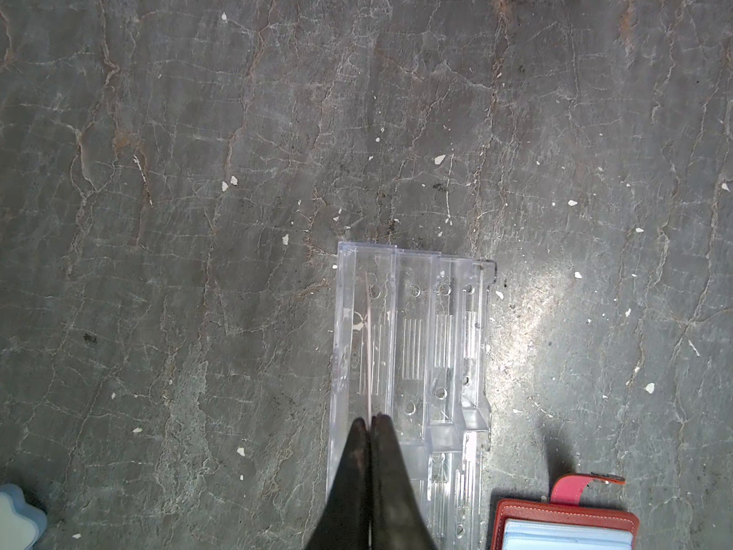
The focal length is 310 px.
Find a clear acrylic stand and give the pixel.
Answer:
(413,333)

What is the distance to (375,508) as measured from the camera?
69 mm

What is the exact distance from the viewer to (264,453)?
0.711 feet

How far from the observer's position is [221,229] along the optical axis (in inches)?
8.35

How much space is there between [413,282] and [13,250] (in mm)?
266

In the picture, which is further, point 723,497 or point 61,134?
point 723,497

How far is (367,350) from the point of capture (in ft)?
0.708

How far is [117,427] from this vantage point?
8.32 inches

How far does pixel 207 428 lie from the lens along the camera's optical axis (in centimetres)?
21.4

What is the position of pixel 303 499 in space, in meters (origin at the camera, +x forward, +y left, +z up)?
(0.219, 0.043, -0.144)

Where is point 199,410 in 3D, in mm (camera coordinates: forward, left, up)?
(214, 112, -85)

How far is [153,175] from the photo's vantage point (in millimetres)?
209

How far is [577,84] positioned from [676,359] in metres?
0.209

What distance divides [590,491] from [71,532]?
35.7 cm

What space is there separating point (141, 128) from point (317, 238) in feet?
0.451

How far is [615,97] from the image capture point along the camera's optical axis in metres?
0.225

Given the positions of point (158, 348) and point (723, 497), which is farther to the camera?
point (723, 497)
